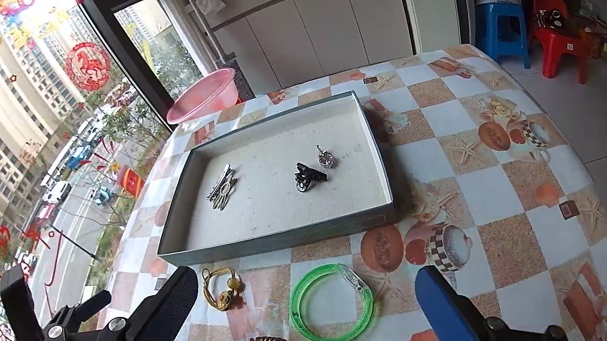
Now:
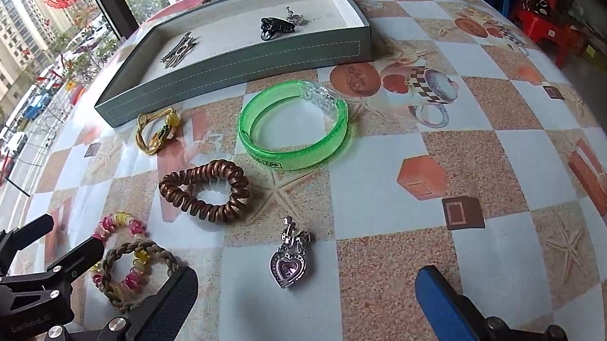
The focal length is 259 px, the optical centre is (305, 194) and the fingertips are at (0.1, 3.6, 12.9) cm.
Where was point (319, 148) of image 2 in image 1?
[350, 336]
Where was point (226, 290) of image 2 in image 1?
out of view
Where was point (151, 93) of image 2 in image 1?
[209, 254]
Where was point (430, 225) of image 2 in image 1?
out of view
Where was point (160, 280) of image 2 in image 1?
out of view
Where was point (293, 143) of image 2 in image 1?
[333, 321]
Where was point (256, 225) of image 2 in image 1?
out of view
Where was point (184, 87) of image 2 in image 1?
[238, 251]
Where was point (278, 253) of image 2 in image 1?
out of view
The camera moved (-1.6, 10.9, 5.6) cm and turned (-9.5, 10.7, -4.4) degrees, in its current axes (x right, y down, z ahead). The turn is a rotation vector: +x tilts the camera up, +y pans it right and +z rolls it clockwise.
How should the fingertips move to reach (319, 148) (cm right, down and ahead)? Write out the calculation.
Match in image 1: (350, 336)
Lens distortion: too large to triangulate
Depth by eye: about 14.7 cm
Right of the camera = (x - centre x) * depth / focal length = (319 - 305) * 14.7 / 259 = 0.8 cm
Down from the camera = (y - centre y) * depth / focal length = (148 - 194) * 14.7 / 259 = -2.6 cm
Offset = (right, down, depth) - fingertips = (0.8, -2.6, 14.7) - (0.1, 3.6, 12.9) = (0.7, -6.2, 1.8) cm
Between the fingers? no
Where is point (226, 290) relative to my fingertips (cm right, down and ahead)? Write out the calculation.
Match in image 1: out of view, so can't triangulate
Depth by eye: about 12.8 cm
Right of the camera: about -4.3 cm
Down from the camera: about 5.1 cm
Offset = (right, down, depth) - fingertips = (-4.3, 5.1, 12.8) - (0.1, 3.6, 12.9) = (-4.4, 1.5, -0.1) cm
Between the fingers? maybe
